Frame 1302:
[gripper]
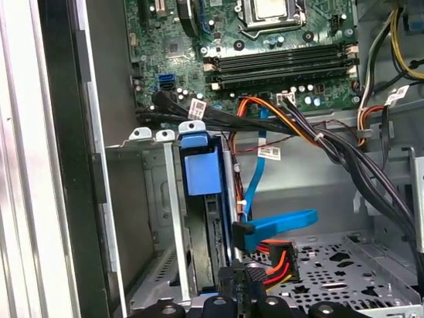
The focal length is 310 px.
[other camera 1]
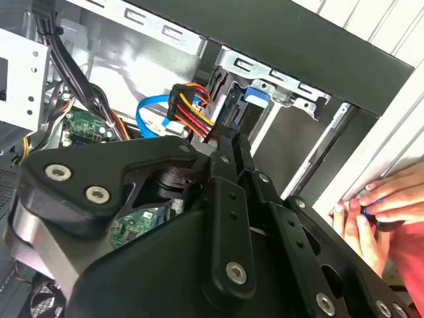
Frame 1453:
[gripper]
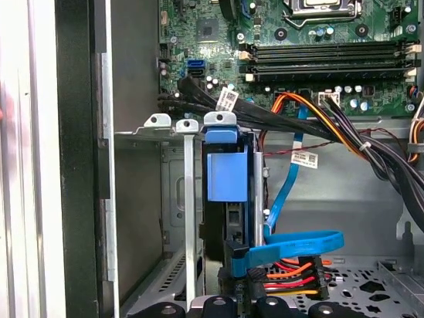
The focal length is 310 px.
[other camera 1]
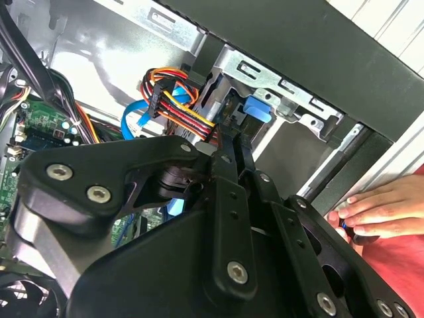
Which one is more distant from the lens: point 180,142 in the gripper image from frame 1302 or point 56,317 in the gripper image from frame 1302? point 56,317 in the gripper image from frame 1302
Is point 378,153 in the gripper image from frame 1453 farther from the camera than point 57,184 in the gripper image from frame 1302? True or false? false
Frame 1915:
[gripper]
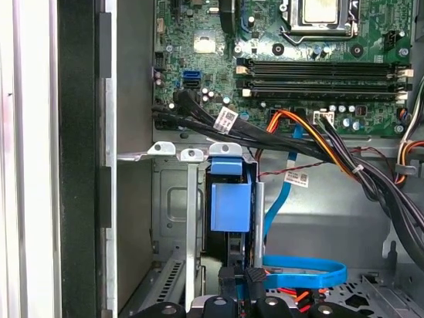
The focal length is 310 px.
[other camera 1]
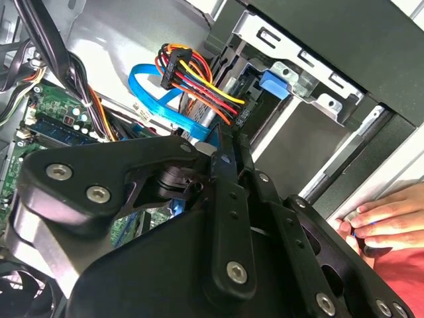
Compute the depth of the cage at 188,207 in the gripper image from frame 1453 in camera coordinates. around 17.2 cm
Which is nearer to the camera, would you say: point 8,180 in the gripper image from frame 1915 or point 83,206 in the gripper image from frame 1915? point 83,206 in the gripper image from frame 1915
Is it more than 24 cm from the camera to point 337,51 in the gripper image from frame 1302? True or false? true
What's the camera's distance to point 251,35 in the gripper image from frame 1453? around 30.0 cm
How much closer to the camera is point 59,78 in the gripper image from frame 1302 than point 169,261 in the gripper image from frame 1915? 13.4 cm
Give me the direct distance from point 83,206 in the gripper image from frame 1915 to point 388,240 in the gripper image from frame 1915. around 24.4 cm
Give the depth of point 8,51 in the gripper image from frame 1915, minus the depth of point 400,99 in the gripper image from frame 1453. 5.6 cm
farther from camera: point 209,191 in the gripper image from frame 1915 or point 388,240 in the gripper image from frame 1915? point 388,240 in the gripper image from frame 1915
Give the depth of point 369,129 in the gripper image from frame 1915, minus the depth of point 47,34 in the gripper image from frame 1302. 10.7 cm
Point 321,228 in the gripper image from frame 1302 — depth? around 35.2 cm
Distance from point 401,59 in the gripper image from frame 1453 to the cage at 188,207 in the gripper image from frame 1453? around 24.1 cm
